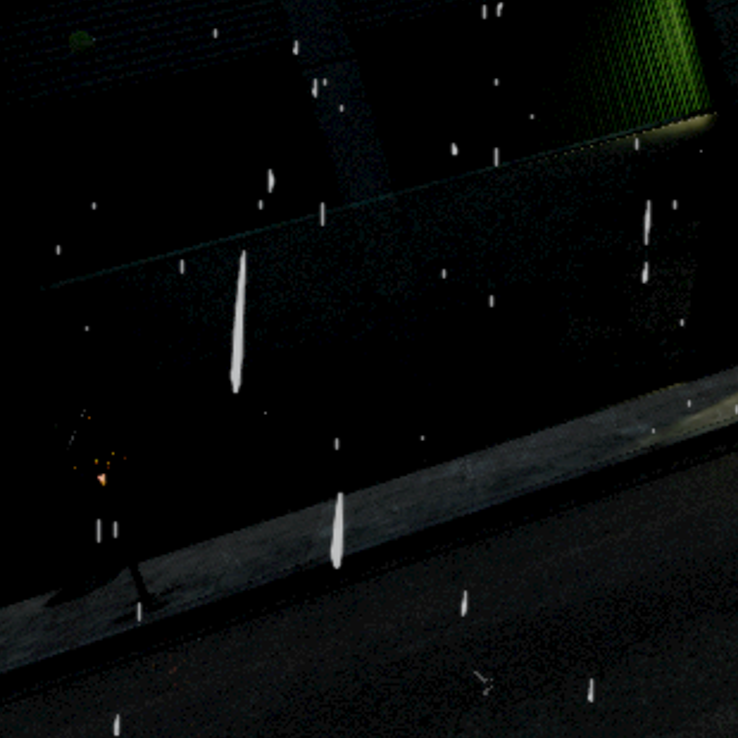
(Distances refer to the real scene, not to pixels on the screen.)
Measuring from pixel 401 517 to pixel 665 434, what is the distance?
409 centimetres

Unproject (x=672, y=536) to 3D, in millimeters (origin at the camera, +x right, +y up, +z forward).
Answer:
(3201, -1783, 7483)

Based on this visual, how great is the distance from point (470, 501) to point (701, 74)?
973 centimetres

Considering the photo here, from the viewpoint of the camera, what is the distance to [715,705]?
14.8ft

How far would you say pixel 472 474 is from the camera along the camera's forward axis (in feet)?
40.6

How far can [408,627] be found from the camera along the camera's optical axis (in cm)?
771

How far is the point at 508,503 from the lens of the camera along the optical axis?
10.0 meters

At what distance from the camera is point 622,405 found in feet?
45.6

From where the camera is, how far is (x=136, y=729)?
769 cm

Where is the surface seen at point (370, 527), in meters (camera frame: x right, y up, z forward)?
(0.11, -2.33, 11.23)

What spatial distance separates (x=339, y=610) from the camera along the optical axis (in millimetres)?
8952

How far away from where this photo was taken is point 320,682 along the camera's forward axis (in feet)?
23.6

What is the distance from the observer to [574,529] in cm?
879

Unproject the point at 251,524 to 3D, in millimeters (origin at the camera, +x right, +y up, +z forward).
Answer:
(-1968, -2869, 14418)
